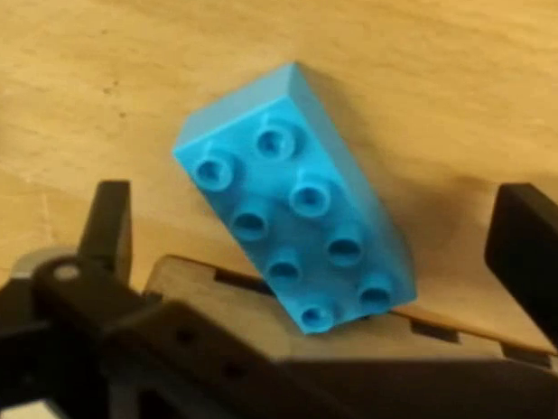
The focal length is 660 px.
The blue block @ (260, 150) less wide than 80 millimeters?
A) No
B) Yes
B) Yes
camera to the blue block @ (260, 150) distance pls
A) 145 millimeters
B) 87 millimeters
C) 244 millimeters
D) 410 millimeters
A) 145 millimeters
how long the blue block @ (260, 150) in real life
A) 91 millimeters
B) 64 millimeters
B) 64 millimeters
